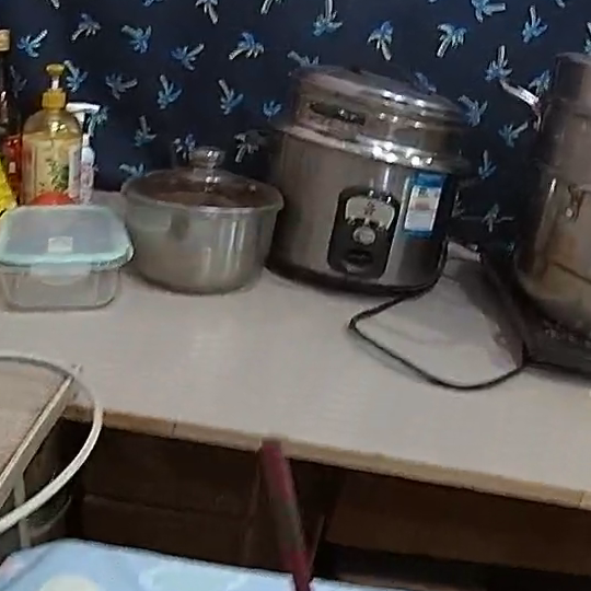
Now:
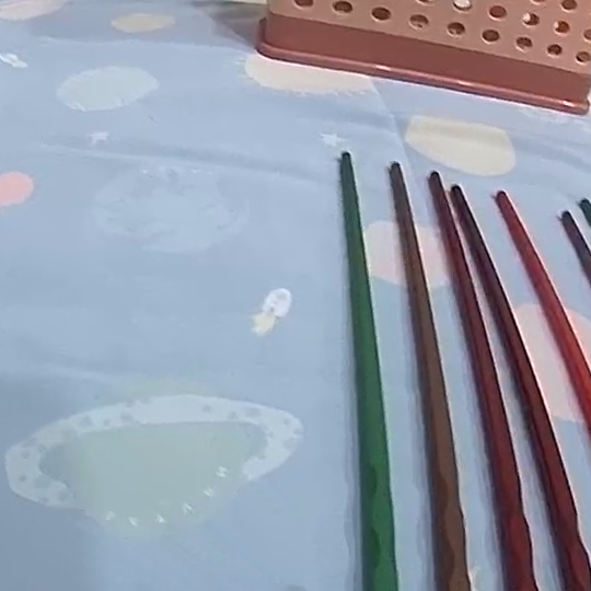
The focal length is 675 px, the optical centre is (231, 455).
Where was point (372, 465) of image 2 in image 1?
out of view
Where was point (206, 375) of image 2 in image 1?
out of view
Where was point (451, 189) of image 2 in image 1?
out of view
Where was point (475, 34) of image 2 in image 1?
out of view
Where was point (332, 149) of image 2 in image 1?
out of view
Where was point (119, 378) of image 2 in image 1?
out of view
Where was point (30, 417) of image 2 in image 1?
out of view
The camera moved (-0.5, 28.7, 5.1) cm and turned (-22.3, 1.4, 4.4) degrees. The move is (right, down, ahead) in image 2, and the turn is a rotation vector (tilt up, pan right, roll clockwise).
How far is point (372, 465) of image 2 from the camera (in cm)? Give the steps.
In image 1: out of view, so can't triangulate
Depth ≈ 16.9 cm
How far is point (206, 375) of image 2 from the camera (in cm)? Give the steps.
In image 1: out of view, so can't triangulate
Depth ≈ 18.2 cm
